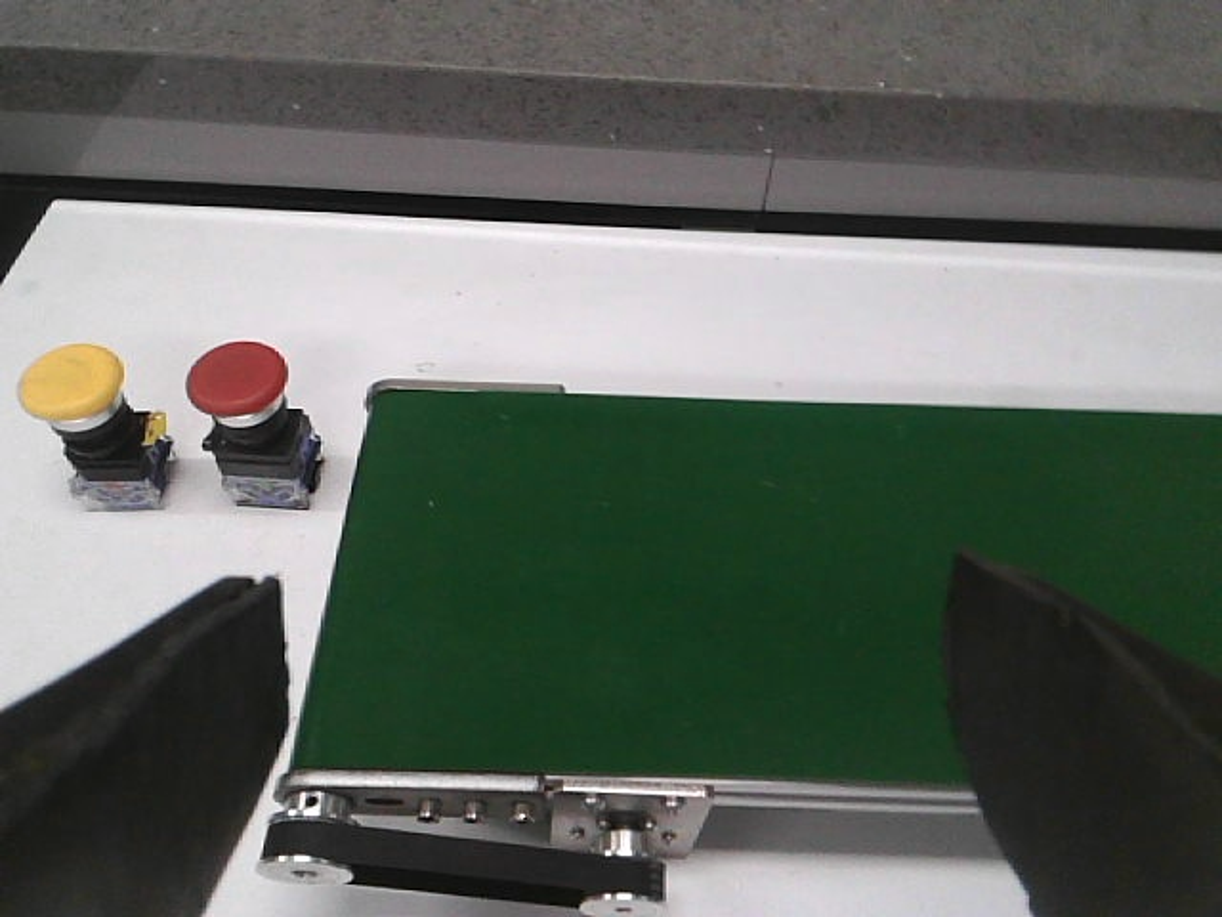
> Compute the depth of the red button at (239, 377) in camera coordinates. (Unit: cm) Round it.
37 centimeters.
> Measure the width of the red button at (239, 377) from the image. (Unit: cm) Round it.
4 centimeters.
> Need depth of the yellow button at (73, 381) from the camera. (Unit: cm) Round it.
37 centimeters.
